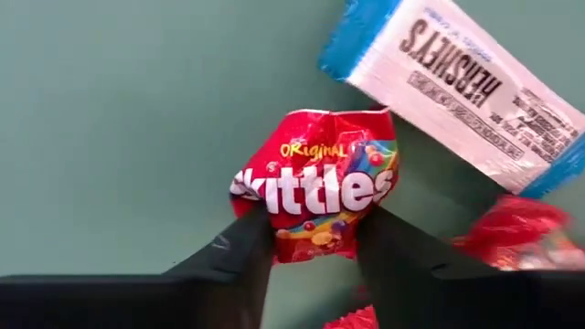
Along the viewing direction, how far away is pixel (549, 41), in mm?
about 90mm

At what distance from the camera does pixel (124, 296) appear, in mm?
about 34mm

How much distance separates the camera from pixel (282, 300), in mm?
about 150mm

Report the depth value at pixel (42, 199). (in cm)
about 11.5cm

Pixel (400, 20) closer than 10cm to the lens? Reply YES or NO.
YES

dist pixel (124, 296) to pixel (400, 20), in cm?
about 8.7cm

